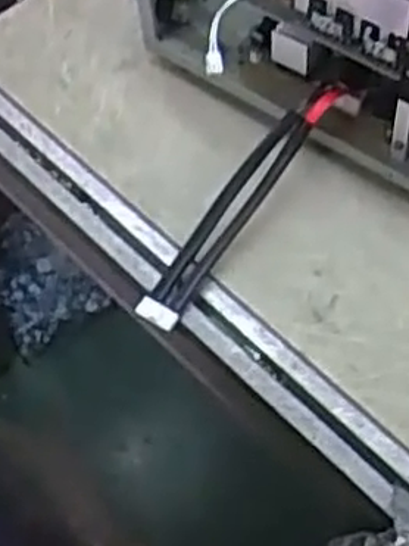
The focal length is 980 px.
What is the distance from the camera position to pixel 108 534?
134.4 cm

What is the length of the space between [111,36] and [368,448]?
0.43m

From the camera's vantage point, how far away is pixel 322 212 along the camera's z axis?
0.73 metres

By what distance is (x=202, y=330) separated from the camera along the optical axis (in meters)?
0.69

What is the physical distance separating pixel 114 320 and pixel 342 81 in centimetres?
79.5

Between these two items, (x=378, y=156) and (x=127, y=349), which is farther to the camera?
(x=127, y=349)

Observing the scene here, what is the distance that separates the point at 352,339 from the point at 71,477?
2.656 ft

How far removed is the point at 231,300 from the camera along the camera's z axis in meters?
0.69

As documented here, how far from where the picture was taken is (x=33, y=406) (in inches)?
56.51

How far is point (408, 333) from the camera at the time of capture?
0.67 meters

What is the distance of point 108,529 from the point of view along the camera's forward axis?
53.16 inches

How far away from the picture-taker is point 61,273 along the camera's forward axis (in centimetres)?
149.4

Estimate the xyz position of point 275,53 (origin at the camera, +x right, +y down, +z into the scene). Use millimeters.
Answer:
(56, -171, 754)

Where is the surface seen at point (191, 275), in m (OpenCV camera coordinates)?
(-0.009, 0.002, 0.702)

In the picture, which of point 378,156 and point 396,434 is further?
point 378,156

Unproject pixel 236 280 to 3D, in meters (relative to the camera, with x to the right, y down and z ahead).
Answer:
(0.023, 0.005, 0.700)

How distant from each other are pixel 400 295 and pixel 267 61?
21.9 cm

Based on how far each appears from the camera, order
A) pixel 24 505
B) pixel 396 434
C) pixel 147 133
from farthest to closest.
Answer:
pixel 24 505 → pixel 147 133 → pixel 396 434

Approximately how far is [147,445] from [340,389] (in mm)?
784

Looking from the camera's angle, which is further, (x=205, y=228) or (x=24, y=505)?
(x=24, y=505)

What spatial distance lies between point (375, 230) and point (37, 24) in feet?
1.16

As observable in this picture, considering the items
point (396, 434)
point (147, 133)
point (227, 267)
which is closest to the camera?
point (396, 434)

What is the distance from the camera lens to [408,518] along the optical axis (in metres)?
0.62
